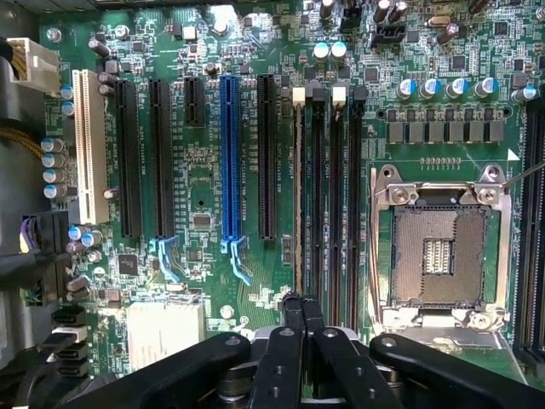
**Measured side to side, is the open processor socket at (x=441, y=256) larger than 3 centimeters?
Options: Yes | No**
Yes

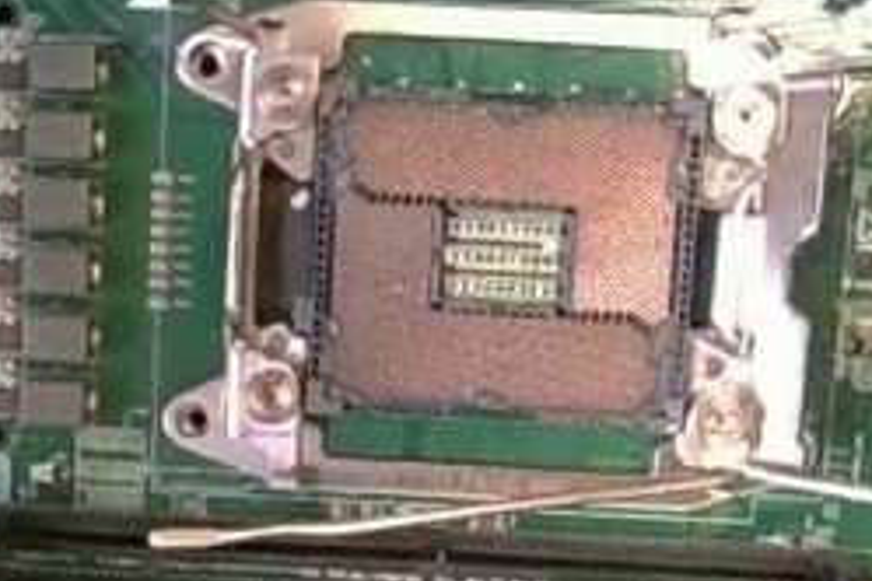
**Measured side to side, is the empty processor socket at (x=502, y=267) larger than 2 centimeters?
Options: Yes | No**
Yes

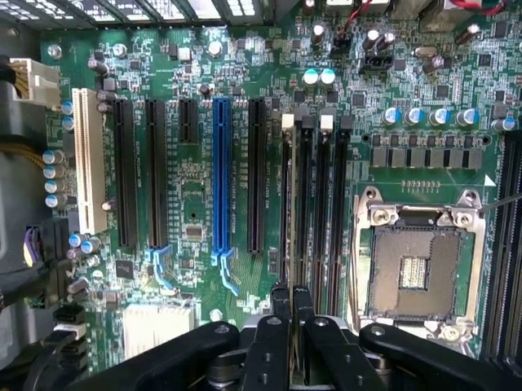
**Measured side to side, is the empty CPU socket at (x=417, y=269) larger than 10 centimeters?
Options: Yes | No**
No

